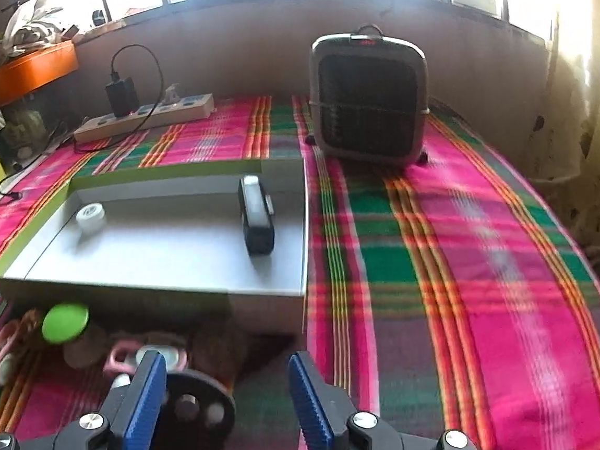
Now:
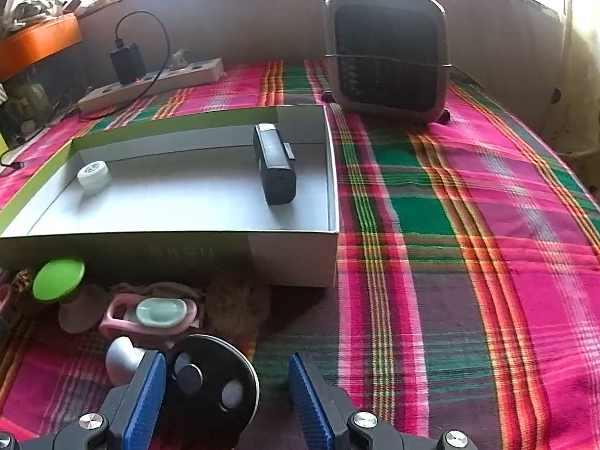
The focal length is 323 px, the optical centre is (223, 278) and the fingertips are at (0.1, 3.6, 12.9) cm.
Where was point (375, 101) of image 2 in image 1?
[354, 148]
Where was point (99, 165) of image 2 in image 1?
[96, 208]
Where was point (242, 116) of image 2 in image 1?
[229, 166]
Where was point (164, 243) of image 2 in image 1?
[156, 296]
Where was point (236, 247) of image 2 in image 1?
[218, 302]
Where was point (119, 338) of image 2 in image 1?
[120, 375]
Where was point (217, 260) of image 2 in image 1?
[202, 313]
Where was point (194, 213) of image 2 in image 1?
[183, 262]
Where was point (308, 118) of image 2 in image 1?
[289, 170]
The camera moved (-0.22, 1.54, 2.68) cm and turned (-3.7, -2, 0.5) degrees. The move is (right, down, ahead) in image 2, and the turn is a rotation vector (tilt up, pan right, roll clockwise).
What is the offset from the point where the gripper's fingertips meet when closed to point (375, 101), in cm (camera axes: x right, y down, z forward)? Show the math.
In image 1: (354, 148)
Lens distortion: too large to triangulate
Depth: about 24.2 cm
Right of the camera: about 14.1 cm
Down from the camera: about -16.4 cm
Offset = (right, down, depth) - fingertips = (14.1, -16.4, 24.2) - (0.1, 3.6, 12.9) = (14.0, -20.0, 11.3) cm
Would closing now pinch that exact spot? no
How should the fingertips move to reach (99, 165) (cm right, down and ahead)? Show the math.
In image 1: (96, 208)
Lens distortion: too large to triangulate
Depth: about 25.1 cm
Right of the camera: about -10.7 cm
Down from the camera: about -9.8 cm
Offset = (right, down, depth) - fingertips = (-10.7, -9.8, 25.1) - (0.1, 3.6, 12.9) = (-10.8, -13.4, 12.2) cm
Would closing now pinch that exact spot? no
